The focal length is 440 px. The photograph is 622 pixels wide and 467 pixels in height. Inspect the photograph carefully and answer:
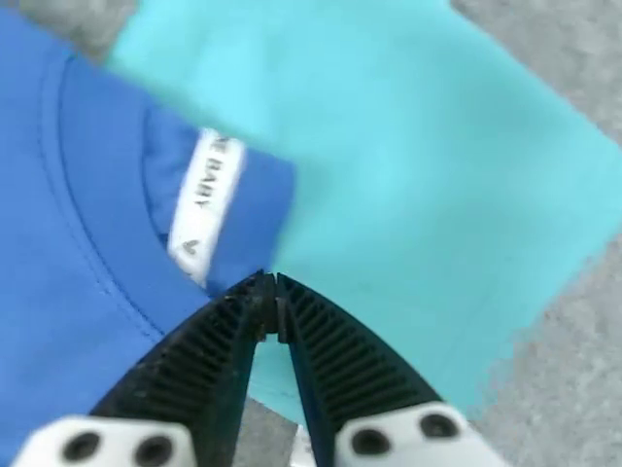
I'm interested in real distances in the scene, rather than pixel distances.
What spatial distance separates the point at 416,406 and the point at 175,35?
115 millimetres

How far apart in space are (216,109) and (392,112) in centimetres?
5.8

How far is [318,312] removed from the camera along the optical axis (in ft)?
0.379

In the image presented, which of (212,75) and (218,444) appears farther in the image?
(212,75)

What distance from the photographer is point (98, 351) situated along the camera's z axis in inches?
5.08

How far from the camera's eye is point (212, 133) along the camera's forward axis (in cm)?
12.8

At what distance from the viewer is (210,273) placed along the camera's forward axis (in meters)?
0.133

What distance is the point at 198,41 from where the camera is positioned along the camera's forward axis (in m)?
0.130

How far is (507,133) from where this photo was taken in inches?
6.08

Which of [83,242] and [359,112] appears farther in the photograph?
[359,112]

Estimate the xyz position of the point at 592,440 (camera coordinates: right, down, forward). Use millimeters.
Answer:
(160, 118, 245)

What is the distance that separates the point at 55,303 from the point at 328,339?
7.7cm

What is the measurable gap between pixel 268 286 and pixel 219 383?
0.138 feet

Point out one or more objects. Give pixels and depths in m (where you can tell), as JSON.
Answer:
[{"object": "folded teal shirt", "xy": [407, 145], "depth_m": 0.151}, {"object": "white label", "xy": [199, 209], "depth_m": 0.127}, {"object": "blue shirt", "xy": [78, 213]}]

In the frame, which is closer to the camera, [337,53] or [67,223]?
[67,223]

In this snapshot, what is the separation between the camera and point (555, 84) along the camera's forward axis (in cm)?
18.7

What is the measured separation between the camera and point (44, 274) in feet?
0.394

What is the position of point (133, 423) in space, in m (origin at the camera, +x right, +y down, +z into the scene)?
(-0.029, 0.034, 0.076)
